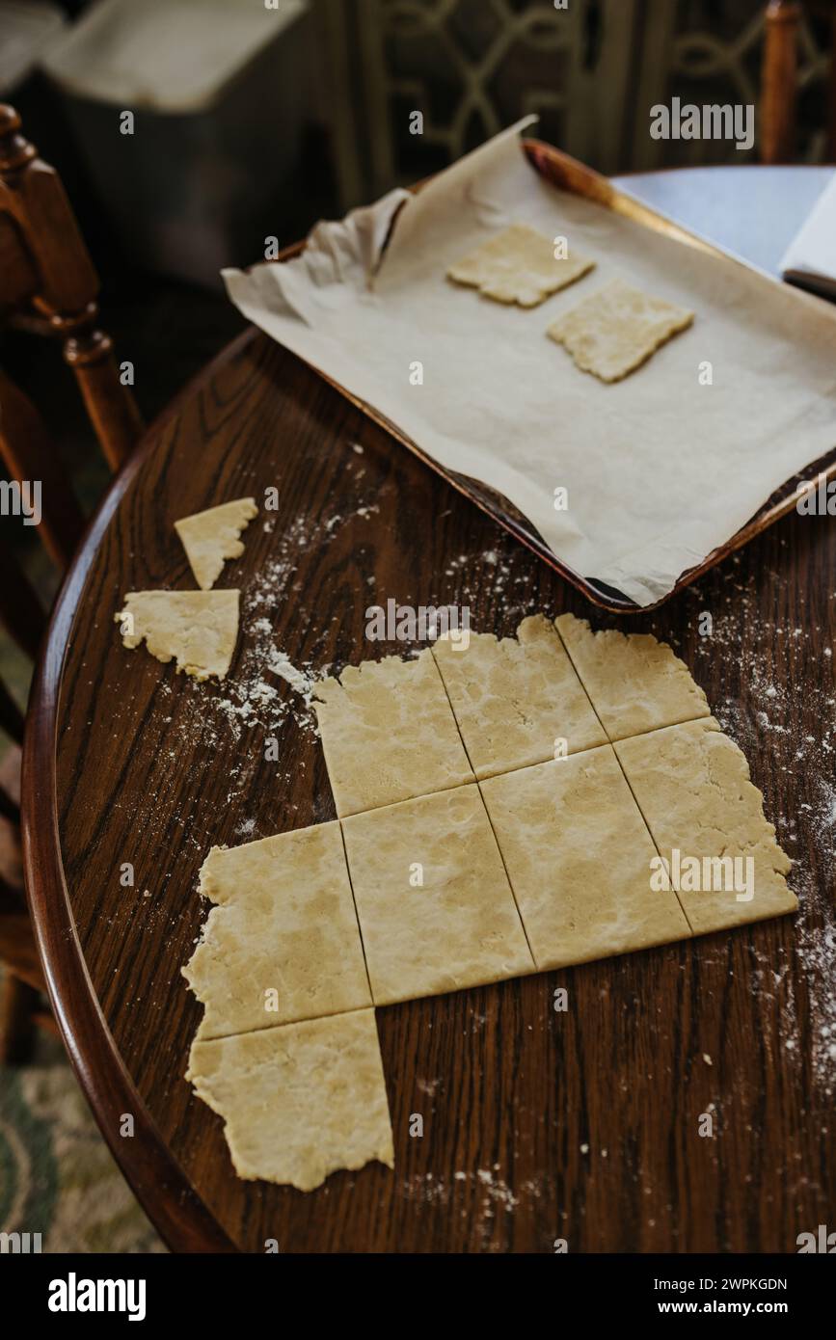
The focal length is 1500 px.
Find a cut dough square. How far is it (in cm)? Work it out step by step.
Position in the image: (432, 897)
Opposite edges: (408, 801), (458, 989)
Apparent span = sqrt((458 - 408)^2 + (989 - 801)^2) = 195 px
True span ≈ 8.5 cm
Distance = focal length * true span / apparent span = 1500 * 8.5 / 195 = 65.4 cm
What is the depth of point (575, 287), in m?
0.91
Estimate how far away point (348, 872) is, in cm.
66.6
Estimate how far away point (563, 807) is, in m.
0.68
